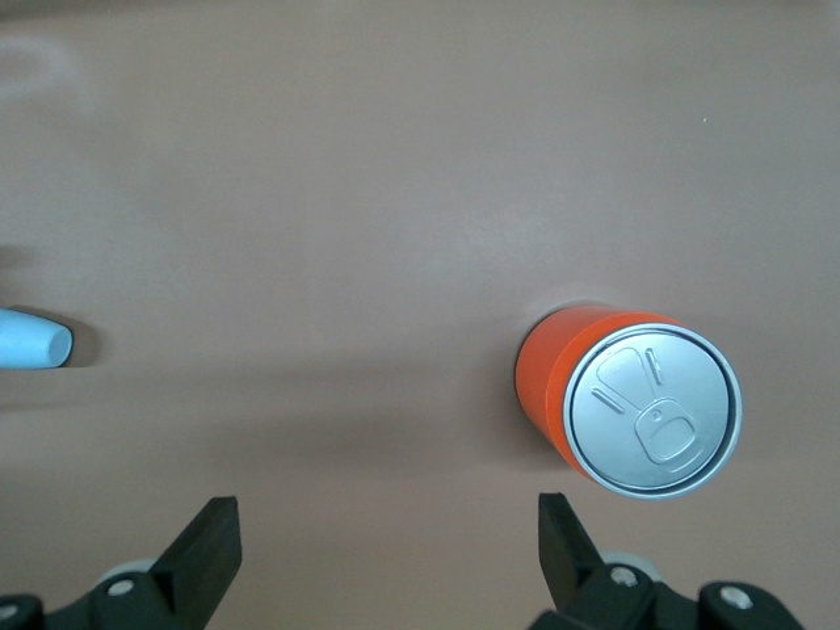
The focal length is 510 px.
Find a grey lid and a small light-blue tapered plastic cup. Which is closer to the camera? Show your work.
Grey lid: at (651, 406), depth ≈ 46.7 cm
Small light-blue tapered plastic cup: at (33, 341), depth ≈ 61.2 cm
Depths: 46.7 < 61.2
Answer: grey lid
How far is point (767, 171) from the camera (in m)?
0.651
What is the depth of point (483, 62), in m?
0.643
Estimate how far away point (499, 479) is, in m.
0.681
